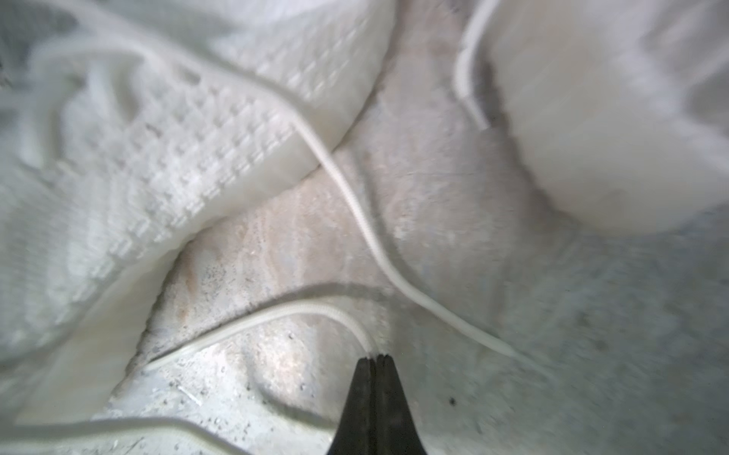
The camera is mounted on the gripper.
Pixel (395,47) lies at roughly 118 millimetres from the camera.
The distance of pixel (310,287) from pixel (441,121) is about 93 millimetres.
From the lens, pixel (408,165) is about 118 millimetres away.
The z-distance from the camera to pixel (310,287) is 115 millimetres.
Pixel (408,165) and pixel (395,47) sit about 51 millimetres from each other.
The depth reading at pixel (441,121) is 119 millimetres.
